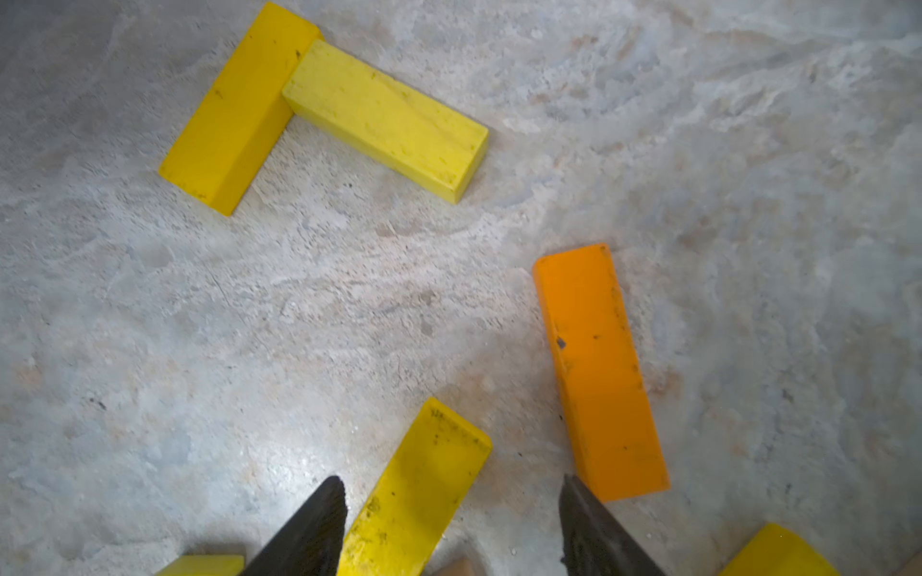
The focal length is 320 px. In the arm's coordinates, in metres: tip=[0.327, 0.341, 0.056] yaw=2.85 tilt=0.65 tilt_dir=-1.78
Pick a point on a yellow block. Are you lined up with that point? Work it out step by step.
Yellow block: pixel (414, 499)
Where the gripper would land, going straight down: (452, 464)
Offset right in the picture ~ -0.014 m
Offset up in the picture ~ -0.013 m
Picture right, in the arm's axes = (cos(yaw), sin(yaw)) = (cos(2.85), sin(2.85)) = (-0.958, 0.287)
Picture up, in the arm's axes = (-sin(yaw), cos(yaw)) = (-0.287, -0.958)
Move = offset right * picture right + offset up * picture up = -0.014 * (-0.958, 0.287) + (-0.013) * (-0.287, -0.958) = (0.017, 0.008) m
Goal = tip + move = (0.327, 0.341) + (0.017, 0.008) = (0.344, 0.349) m
Distance to move = sqrt(0.017**2 + 0.008**2) = 0.019 m
Lined up (within 0.02 m)? 0.019 < 0.02, so yes
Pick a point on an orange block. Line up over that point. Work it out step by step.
Orange block: pixel (598, 374)
Where the gripper would land, going straight down: (452, 464)
Offset right in the picture ~ 0.055 m
Offset up in the picture ~ 0.031 m
Picture right, in the arm's axes = (cos(yaw), sin(yaw)) = (cos(2.85), sin(2.85)) = (-0.958, 0.287)
Picture up, in the arm's axes = (-sin(yaw), cos(yaw)) = (-0.287, -0.958)
Move = offset right * picture right + offset up * picture up = 0.055 * (-0.958, 0.287) + 0.031 * (-0.287, -0.958) = (-0.062, -0.014) m
Goal = tip + move = (0.327, 0.341) + (-0.062, -0.014) = (0.265, 0.327) m
Distance to move = sqrt((-0.062)**2 + (-0.014)**2) = 0.064 m
Lined up before moving (within 0.02 m)? 0.064 >= 0.02, so no
